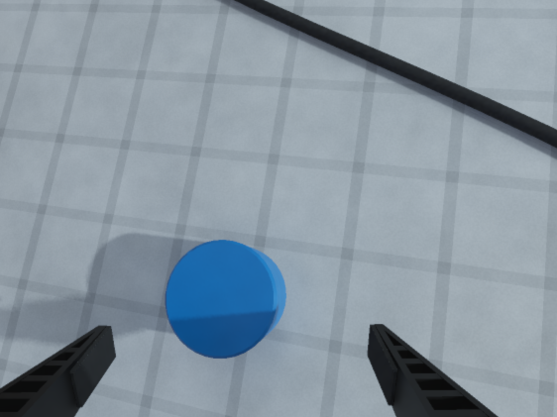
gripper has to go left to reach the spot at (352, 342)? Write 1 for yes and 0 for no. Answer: 0
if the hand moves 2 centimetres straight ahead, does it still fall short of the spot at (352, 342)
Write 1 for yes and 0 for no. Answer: 1
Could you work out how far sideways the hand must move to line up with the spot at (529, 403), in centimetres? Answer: right: 11.4 centimetres
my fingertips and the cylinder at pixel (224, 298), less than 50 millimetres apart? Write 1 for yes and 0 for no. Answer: 1
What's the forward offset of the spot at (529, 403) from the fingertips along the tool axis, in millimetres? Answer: 15 millimetres
